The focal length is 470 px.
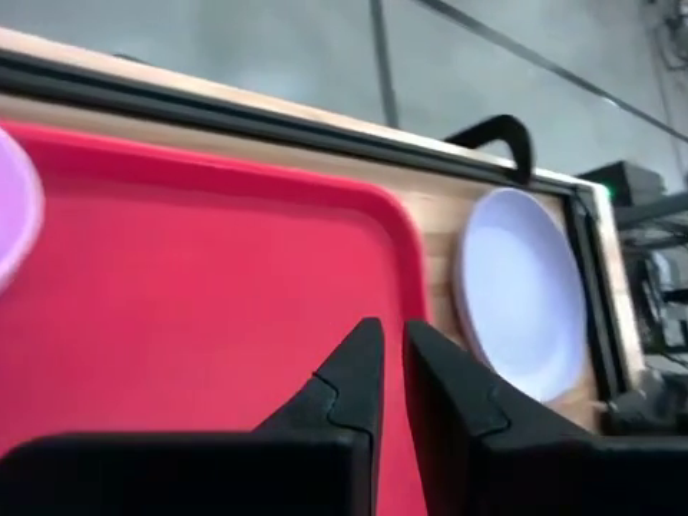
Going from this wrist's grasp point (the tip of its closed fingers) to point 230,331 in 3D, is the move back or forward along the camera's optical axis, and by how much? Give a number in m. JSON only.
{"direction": "forward", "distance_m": 0.239}

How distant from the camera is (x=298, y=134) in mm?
418

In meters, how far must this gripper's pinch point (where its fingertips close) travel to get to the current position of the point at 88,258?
0.26

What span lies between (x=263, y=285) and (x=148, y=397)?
117mm

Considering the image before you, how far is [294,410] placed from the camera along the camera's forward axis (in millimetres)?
64

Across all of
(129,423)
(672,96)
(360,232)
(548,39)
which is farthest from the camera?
(672,96)

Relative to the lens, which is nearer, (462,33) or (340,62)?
(340,62)

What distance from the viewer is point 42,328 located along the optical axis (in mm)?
278

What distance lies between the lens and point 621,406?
650mm

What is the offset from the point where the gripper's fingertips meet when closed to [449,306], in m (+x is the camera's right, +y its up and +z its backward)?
(0.103, -0.033, -0.396)

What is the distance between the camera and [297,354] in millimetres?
378

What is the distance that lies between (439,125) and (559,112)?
51.23 inches

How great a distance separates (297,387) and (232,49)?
139.4cm

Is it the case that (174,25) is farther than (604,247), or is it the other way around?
(174,25)

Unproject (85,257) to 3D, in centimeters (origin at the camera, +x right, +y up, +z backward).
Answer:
(-16.6, 0.0, -30.1)

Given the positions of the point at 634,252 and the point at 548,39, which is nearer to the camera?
the point at 634,252

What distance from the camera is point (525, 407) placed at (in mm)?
64

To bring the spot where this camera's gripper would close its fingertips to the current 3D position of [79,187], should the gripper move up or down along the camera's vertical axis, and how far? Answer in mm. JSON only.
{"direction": "up", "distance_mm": 67}

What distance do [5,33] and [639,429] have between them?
803mm

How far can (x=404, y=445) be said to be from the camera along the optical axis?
1.386 ft

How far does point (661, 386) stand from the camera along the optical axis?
2.393ft

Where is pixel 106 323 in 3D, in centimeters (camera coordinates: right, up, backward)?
(-15.2, -4.2, -29.9)

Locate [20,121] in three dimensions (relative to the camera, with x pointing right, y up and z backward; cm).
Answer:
(-20.0, 8.5, -29.0)

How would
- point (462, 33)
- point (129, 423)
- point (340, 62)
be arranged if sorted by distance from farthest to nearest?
1. point (462, 33)
2. point (340, 62)
3. point (129, 423)

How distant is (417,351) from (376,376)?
1.5 centimetres

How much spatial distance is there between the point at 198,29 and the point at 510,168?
119.9cm

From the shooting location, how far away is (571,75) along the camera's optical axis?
318.2cm
